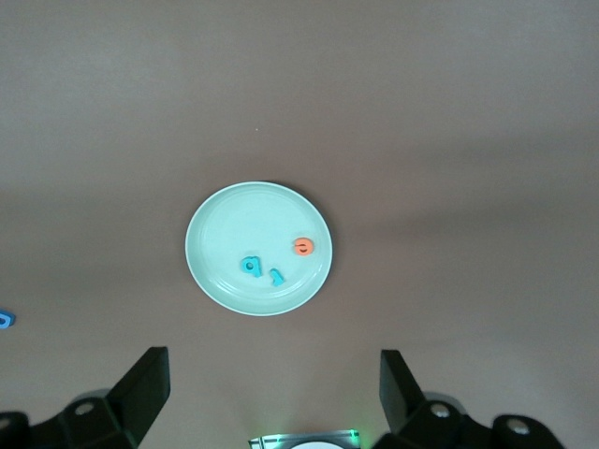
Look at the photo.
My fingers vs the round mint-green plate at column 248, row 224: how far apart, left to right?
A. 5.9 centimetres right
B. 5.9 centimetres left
B
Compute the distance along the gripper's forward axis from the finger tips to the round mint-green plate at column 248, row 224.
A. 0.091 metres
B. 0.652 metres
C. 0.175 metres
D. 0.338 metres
D
